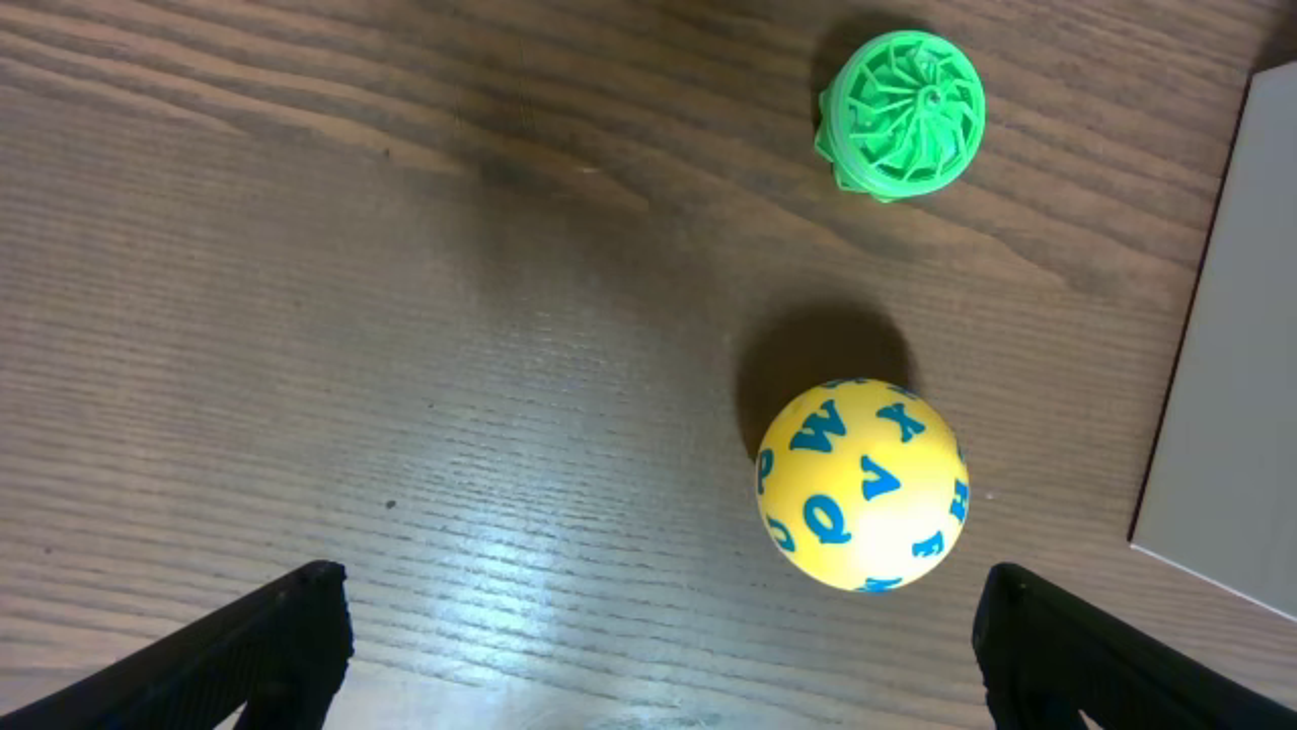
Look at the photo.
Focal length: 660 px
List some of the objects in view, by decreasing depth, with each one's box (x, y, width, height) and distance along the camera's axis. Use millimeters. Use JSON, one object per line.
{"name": "green plastic object", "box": [815, 30, 170, 173], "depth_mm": 206}
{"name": "yellow ball", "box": [756, 379, 213, 213], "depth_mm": 181}

